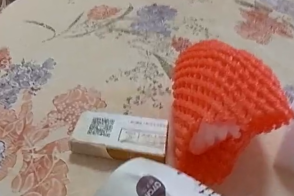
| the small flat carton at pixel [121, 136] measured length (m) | 0.07 |
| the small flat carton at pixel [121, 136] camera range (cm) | 19 |
